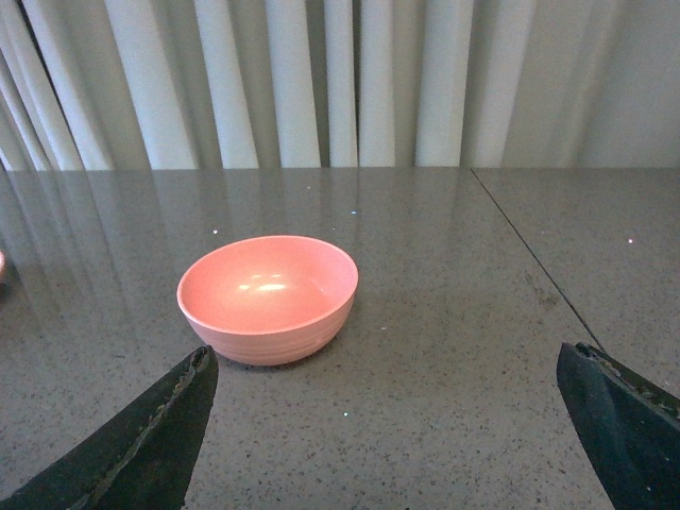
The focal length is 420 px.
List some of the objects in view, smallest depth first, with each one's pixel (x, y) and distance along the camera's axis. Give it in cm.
- pink bowl: [260, 301], 39.1 cm
- white curtain: [85, 84], 68.9 cm

